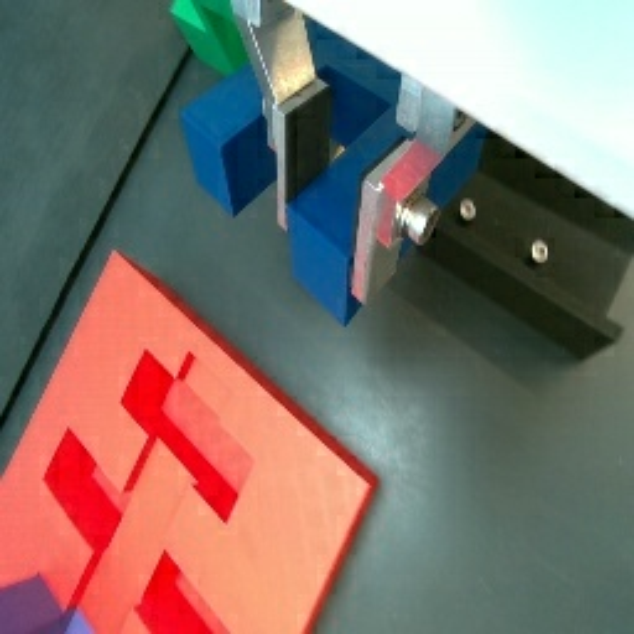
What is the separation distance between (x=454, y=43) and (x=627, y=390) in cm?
24.7

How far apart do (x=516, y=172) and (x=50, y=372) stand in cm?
41.5

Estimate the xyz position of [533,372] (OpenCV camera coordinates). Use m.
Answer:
(0.146, 0.026, 0.250)

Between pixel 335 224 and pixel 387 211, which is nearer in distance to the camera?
pixel 387 211

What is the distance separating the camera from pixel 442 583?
0.243 m

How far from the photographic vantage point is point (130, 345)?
0.277 metres

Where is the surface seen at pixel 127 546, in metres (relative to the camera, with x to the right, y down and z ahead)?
(-0.123, 0.115, 0.260)

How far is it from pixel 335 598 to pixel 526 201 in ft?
0.787

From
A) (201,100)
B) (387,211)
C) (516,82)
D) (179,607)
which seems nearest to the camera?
(516,82)

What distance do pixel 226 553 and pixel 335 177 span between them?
0.576 feet

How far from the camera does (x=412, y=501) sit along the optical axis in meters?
0.257

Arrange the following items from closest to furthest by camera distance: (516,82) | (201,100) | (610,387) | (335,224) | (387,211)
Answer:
(516,82) < (387,211) < (335,224) < (201,100) < (610,387)

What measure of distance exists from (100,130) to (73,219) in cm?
6.8

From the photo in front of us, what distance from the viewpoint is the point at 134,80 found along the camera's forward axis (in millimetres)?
365

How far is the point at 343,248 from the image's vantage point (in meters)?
0.144

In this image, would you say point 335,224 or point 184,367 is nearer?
point 335,224

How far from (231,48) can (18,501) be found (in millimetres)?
318

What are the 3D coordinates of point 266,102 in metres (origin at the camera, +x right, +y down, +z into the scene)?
(-0.016, -0.060, 0.142)

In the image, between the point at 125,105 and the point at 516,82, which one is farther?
the point at 125,105

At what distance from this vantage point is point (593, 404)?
0.237m

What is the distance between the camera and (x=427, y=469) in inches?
10.14

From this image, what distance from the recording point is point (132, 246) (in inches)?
14.33

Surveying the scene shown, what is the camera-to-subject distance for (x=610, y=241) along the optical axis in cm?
24.4
